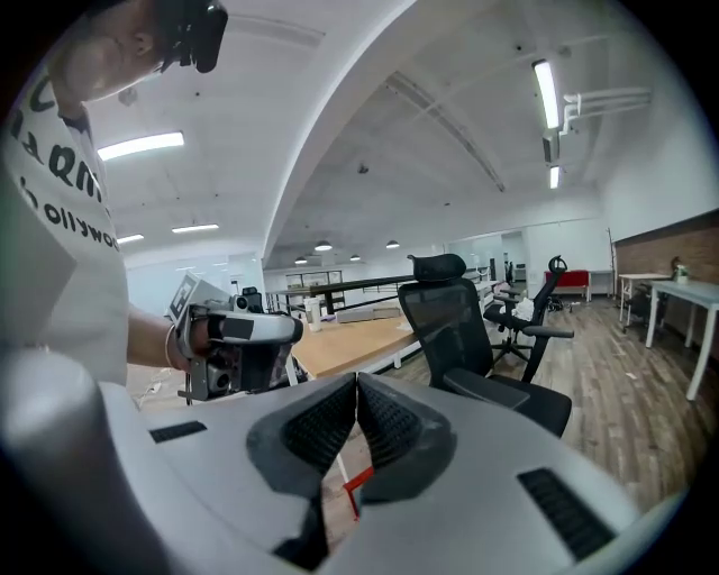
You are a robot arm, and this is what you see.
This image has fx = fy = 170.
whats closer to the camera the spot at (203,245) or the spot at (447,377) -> spot at (447,377)
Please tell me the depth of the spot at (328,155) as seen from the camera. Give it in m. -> 2.74
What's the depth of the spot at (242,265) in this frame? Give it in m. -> 4.86
